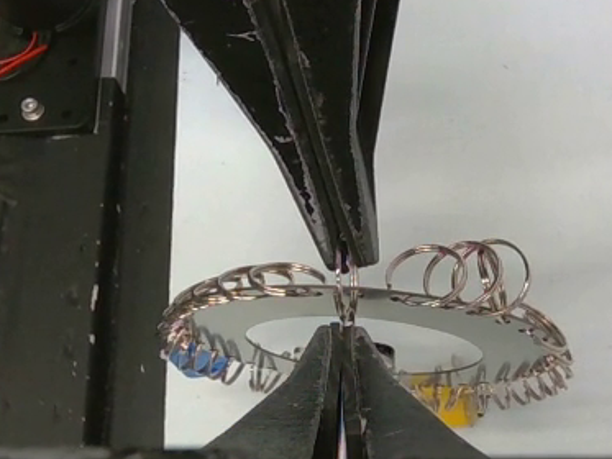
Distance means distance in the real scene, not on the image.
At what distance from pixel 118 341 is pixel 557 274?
25.7 centimetres

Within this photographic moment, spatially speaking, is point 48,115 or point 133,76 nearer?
point 48,115

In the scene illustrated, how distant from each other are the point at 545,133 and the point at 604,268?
0.094 meters

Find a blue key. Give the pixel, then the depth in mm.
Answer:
(202, 359), 240 mm

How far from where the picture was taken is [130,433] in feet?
1.152

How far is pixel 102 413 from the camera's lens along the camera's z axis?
1.173 feet

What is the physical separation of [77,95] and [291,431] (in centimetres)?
38.5

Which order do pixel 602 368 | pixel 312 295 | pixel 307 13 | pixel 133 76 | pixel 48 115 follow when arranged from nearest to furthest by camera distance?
pixel 307 13 → pixel 312 295 → pixel 602 368 → pixel 48 115 → pixel 133 76

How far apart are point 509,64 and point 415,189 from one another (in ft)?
0.371

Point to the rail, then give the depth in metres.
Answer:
[27,282], 0.380 metres

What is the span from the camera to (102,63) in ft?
1.438

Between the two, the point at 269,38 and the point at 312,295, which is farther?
the point at 312,295

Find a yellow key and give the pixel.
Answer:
(447, 395)

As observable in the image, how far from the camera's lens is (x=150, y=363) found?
36.5 cm

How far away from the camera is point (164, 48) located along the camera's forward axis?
0.451 meters

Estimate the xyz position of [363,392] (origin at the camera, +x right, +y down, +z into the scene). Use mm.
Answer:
(9, 26, 100)

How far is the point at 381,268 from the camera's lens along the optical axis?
37.2cm

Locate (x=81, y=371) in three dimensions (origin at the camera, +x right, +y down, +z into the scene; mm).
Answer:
(-124, 79, 359)

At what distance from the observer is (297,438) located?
0.082 meters

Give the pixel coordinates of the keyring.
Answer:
[447, 302]

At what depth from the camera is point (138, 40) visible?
0.456m
